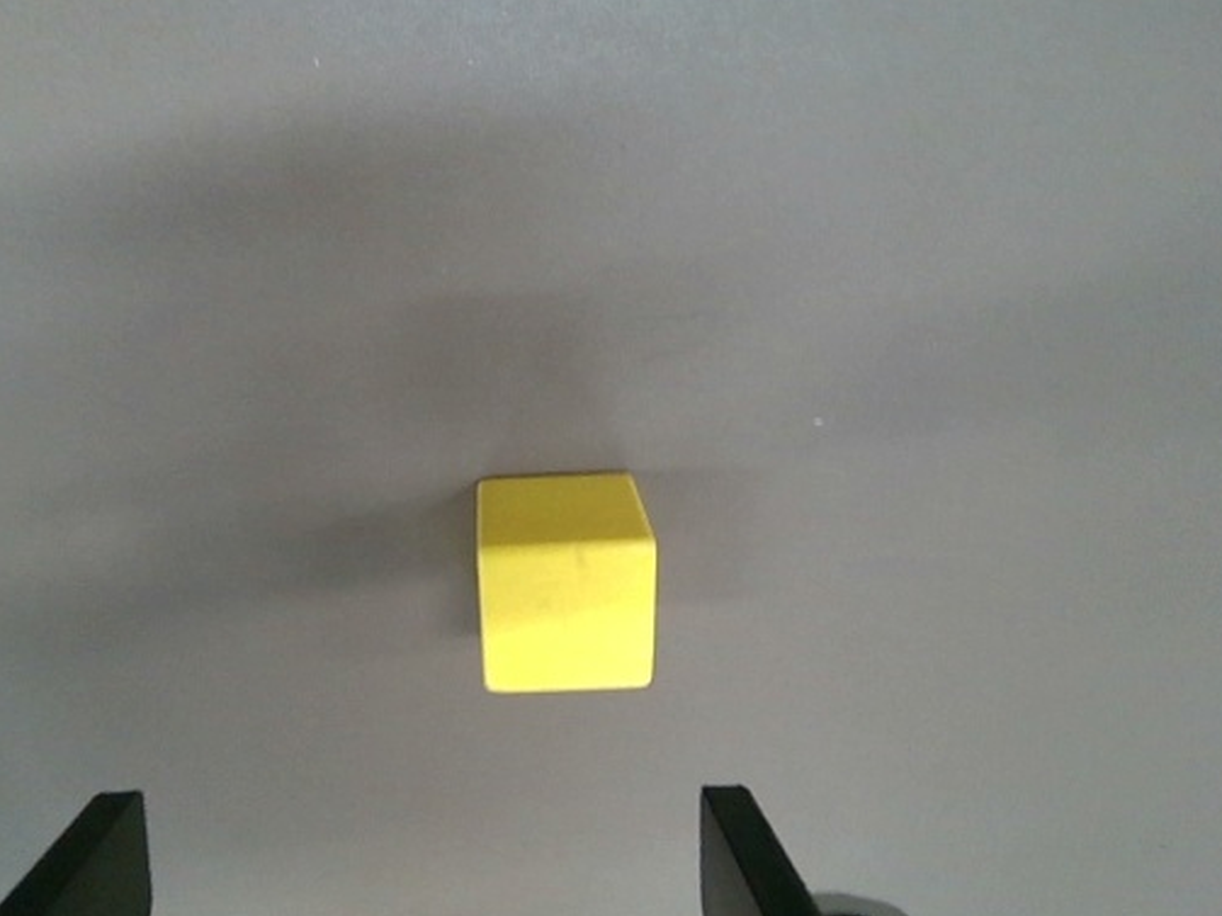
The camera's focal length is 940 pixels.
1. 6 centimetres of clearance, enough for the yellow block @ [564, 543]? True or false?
true
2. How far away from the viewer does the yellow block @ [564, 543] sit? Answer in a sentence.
Looking through the camera, the yellow block @ [564, 543] is about 0.262 metres away.
